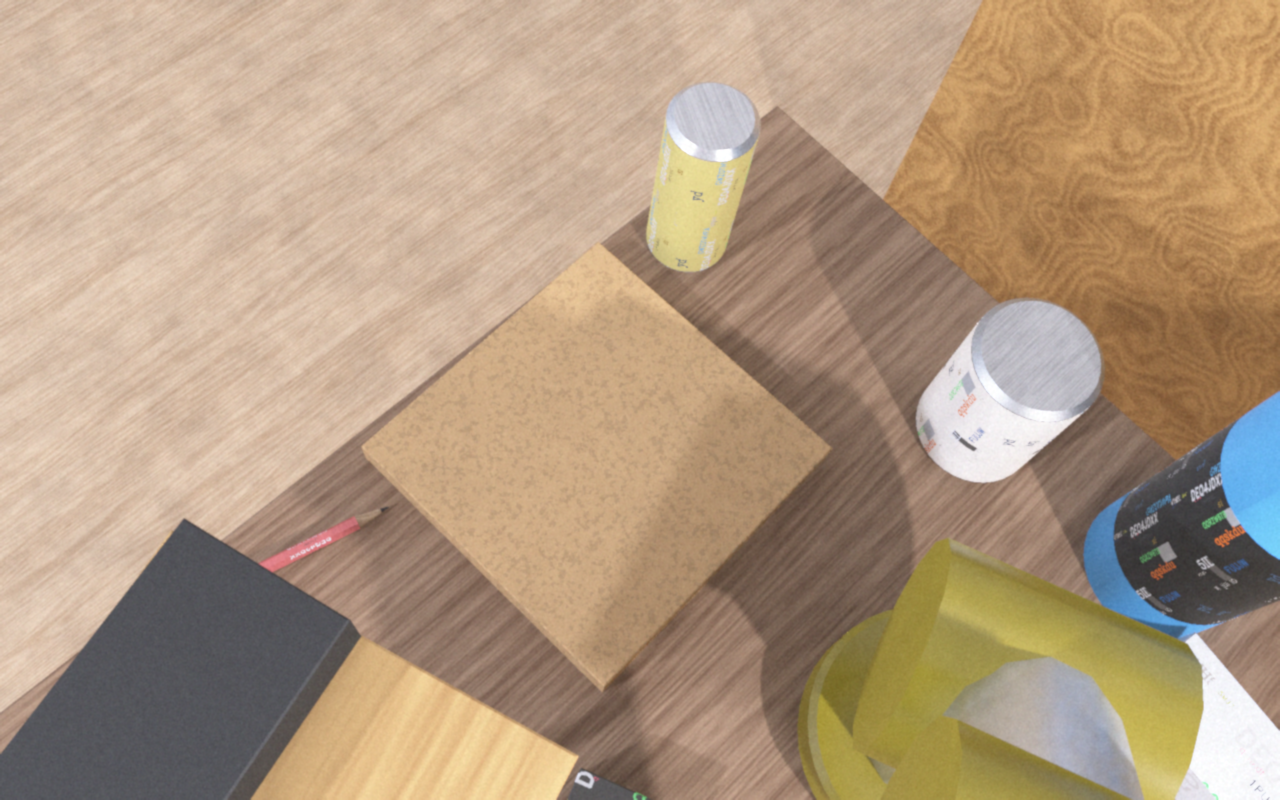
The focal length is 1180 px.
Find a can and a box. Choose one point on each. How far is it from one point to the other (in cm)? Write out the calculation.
Can: pixel (701, 174), depth ≈ 65.9 cm
Box: pixel (597, 461), depth ≈ 69.0 cm
Offset in the image plane ≈ 17.2 cm
Depth offset = 69.0 - 65.9 = 3.1 cm
Straight-line distance = sqrt(offset in the image plane^2 + depth offset^2) = sqrt(17.2^2 + 3.1^2) = 17.5 cm
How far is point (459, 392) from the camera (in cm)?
70.0
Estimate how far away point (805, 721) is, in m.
0.638
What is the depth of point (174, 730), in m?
0.384
